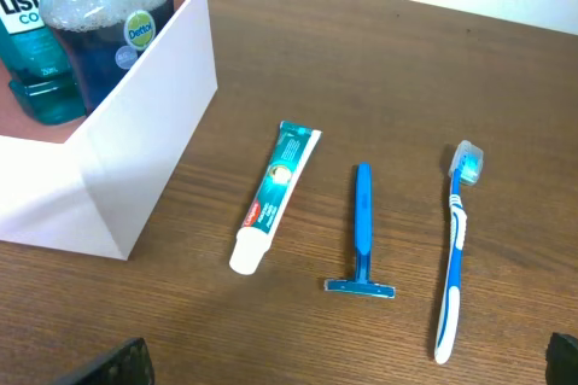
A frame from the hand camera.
To slide the long blue handle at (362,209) toward the teal bottle at (27,47), which way do I push it, right or left, from the camera's view? -> left
If this photo were flipped top-to-bottom, would the long blue handle appear to the left or right of the teal bottle at (27,47)? -> right
Cutting away the image from the top down, is the long blue handle gone before the teal bottle at (27,47)? -> no
